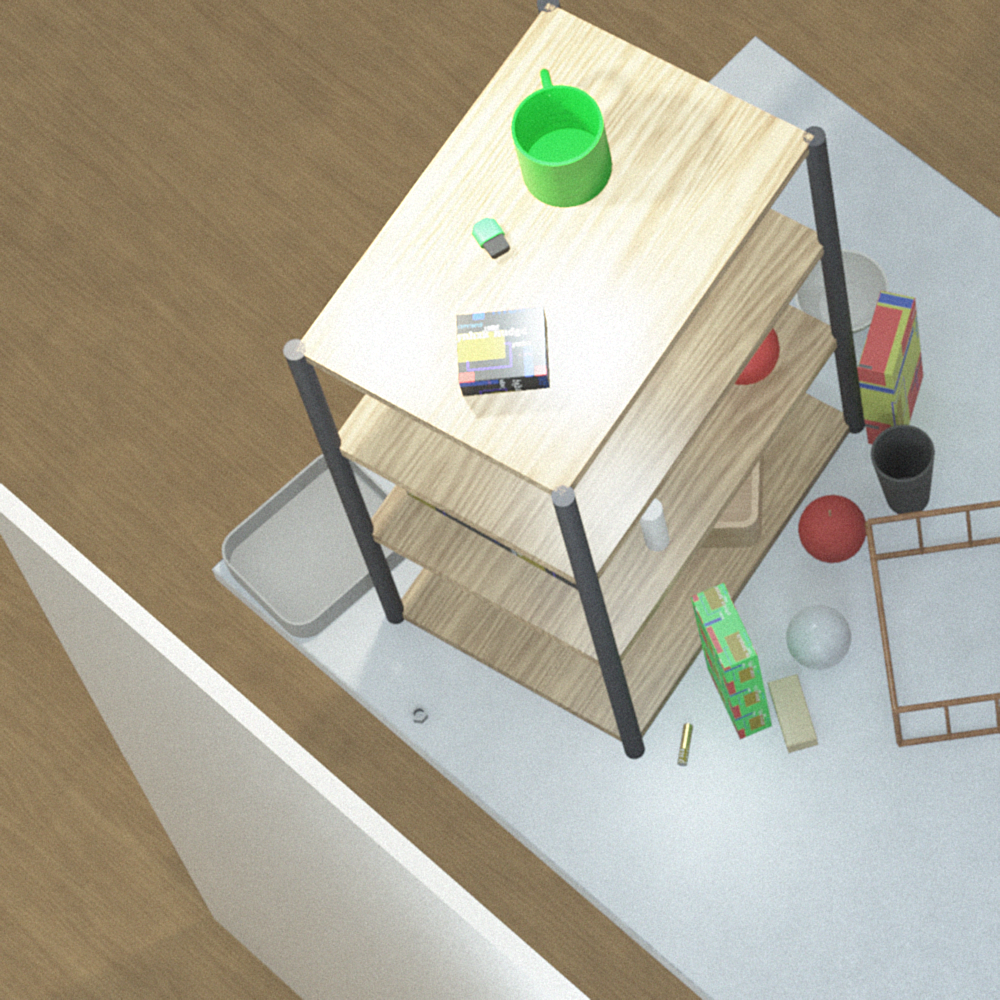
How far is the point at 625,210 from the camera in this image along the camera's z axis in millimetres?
4123

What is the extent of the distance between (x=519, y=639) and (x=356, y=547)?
21.3 cm

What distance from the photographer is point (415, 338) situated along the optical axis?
161.21 inches

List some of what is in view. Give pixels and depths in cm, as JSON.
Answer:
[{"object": "cup", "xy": [904, 467], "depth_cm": 461.4}, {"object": "plug", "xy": [490, 237], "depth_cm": 411.2}]

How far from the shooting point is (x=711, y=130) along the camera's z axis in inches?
163.29

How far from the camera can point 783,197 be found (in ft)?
15.740

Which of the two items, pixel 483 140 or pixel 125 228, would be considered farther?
pixel 125 228

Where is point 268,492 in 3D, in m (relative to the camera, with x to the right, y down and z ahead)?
(-0.288, -0.009, 5.538)

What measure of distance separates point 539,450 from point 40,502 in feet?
5.459

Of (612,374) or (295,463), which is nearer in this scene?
(612,374)

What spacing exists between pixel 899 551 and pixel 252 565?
2.231 feet

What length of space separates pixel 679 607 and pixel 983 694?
32.5 cm

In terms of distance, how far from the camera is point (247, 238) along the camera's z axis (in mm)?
5699

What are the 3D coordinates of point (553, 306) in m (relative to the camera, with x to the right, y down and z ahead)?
(0.049, -0.178, 4.090)

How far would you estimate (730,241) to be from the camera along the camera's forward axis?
409.4 centimetres

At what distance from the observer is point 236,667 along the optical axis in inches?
214.17

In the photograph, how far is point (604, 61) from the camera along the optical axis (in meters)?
4.195

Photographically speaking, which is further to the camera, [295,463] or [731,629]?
[295,463]
